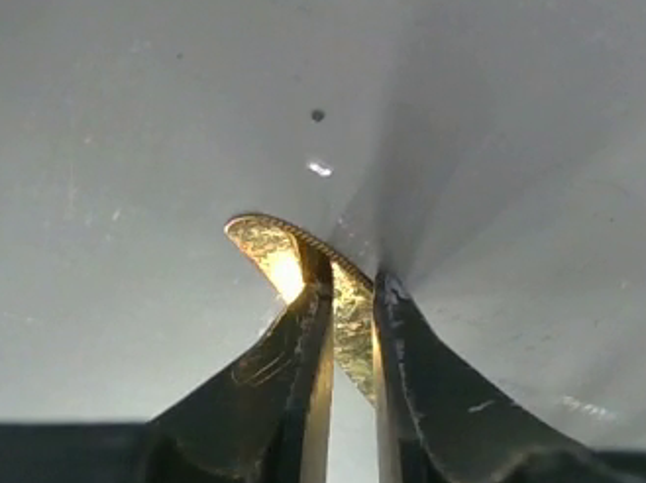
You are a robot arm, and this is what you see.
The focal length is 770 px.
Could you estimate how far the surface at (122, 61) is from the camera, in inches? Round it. 4 inches
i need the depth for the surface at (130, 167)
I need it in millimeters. 124 millimeters
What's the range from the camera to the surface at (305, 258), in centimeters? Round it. 14 centimeters
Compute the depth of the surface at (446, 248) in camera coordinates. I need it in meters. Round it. 0.14 meters
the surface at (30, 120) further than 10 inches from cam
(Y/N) N
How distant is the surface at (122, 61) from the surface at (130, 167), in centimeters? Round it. 2 centimeters
